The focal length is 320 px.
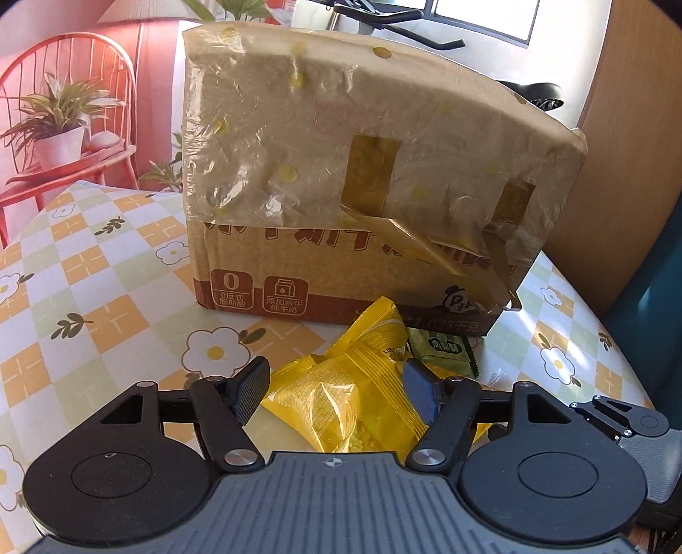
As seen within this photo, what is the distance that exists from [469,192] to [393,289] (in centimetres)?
10.0

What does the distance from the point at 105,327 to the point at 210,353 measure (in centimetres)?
10.8

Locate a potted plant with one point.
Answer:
(59, 123)

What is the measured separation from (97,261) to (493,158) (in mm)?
394

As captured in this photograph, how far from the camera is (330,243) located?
227 mm

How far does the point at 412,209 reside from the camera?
20.6cm

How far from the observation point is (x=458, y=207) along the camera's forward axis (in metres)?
0.206

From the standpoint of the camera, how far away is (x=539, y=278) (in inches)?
16.98

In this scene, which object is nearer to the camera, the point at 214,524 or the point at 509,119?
the point at 214,524

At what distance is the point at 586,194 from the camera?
17.30 inches

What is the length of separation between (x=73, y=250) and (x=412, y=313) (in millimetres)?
395

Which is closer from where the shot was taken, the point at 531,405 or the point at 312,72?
the point at 531,405

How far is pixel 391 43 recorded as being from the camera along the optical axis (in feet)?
0.443

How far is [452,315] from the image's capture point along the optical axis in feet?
0.921

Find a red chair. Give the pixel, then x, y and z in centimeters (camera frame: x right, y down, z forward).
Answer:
(130, 106), at (-50.9, -45.5, 58.4)

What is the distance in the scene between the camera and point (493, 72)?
0.863 metres

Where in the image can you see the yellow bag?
(341, 396)

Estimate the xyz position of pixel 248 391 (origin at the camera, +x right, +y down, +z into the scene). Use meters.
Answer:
(-0.030, 0.037, 0.107)

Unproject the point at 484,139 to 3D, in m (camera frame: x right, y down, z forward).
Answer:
(0.096, -0.095, 0.171)

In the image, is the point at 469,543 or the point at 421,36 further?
the point at 421,36
